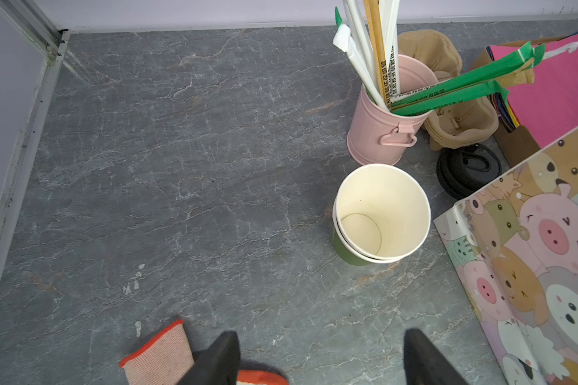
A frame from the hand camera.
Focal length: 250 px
distance from fingertips to the pink bucket @ (x=382, y=133)? Report lengths in cm. About 26.9cm
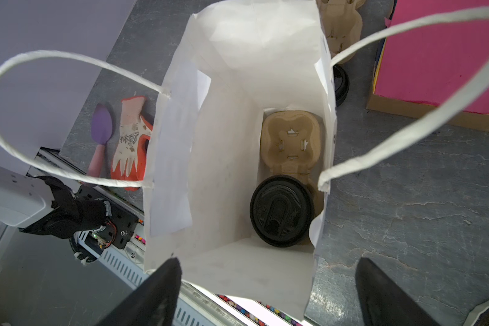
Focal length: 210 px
distance from fingertips to the black lid @ (x=281, y=204)? Report lengths in cm. About 18.3cm
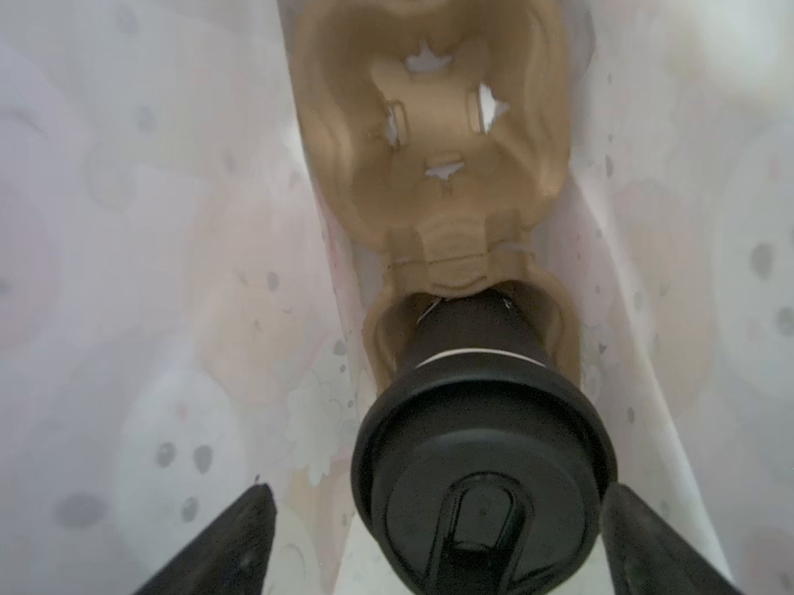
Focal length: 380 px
distance from fingertips to the black cup @ (x=486, y=468)? Report lengths in cm. About 2.8cm
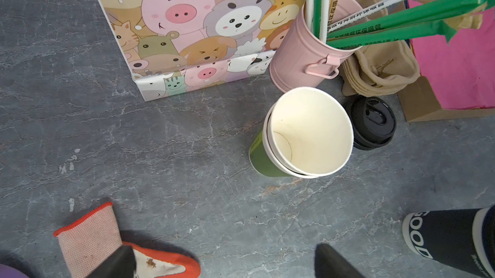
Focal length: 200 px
distance from fingertips to the black cup @ (x=450, y=230)? Report lengths in cm. About 34.4cm
